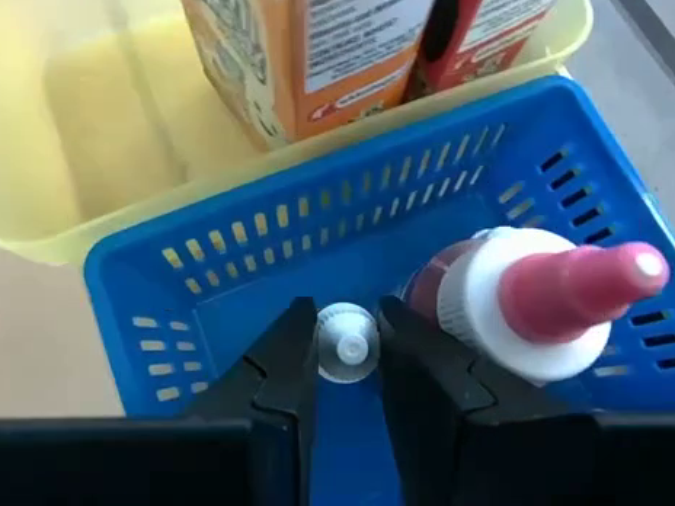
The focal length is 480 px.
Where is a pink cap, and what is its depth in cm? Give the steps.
Location: (569, 290)
Edges: (501, 306), (668, 278)
Apparent size = √((668 − 501)² + (306 − 278)²) = 169 px
Real size ≈ 2.3 cm
Distance = focal length × real size ÷ apparent size = 480 × 2.3 ÷ 169 = 6.5 cm
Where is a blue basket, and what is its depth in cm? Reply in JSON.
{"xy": [323, 231], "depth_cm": 16.5}
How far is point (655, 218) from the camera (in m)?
0.131
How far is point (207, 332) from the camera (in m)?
0.172
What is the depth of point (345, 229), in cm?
17.1
